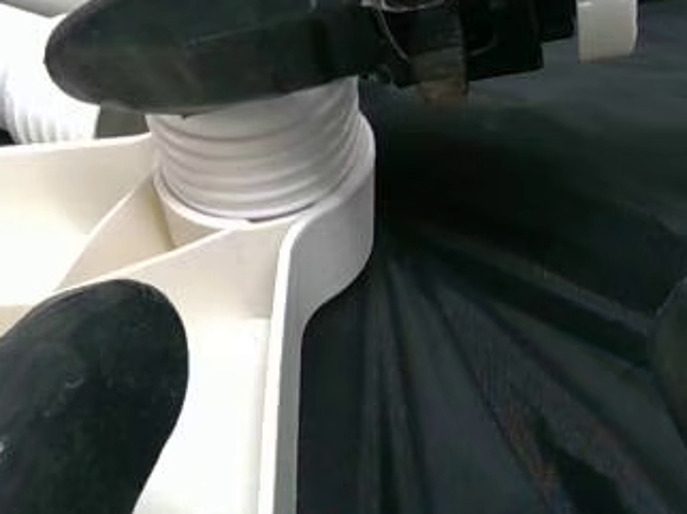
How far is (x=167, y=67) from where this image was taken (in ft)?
0.50

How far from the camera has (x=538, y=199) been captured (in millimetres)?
215

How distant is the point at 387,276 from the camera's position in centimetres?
20.2

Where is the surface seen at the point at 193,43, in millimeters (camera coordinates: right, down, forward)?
(-25, -36, 148)

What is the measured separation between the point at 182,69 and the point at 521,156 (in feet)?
0.35

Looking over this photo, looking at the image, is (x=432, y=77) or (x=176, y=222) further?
(x=176, y=222)

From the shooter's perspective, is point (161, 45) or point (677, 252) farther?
point (677, 252)

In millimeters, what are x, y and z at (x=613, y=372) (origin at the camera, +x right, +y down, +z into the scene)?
(55, 23, 176)

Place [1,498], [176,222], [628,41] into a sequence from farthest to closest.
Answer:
[176,222] → [628,41] → [1,498]

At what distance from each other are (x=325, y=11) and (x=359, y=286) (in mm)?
76

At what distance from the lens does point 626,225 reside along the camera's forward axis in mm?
206

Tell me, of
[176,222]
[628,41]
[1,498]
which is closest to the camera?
[1,498]

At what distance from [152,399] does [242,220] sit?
0.330 ft

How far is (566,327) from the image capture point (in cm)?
18.6

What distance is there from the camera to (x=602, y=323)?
0.19 metres

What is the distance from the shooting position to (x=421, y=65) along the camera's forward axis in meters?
0.15

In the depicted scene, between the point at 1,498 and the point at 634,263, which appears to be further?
the point at 634,263

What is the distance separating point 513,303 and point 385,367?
3.3 cm

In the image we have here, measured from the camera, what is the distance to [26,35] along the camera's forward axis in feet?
0.78

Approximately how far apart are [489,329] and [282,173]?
0.06 m

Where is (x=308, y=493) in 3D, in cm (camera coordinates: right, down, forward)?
(-0.7, 4.4, 16.2)

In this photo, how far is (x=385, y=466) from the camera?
0.544ft
